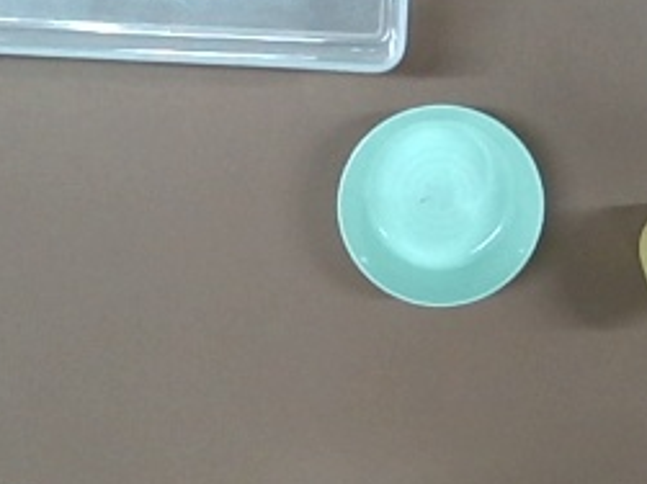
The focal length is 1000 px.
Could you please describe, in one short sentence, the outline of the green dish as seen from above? The green dish has a round outline.
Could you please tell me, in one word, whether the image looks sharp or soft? Soft
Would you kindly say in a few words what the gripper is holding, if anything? Nothing that can be seen
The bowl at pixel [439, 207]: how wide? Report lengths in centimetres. Roughly 12.6 cm.
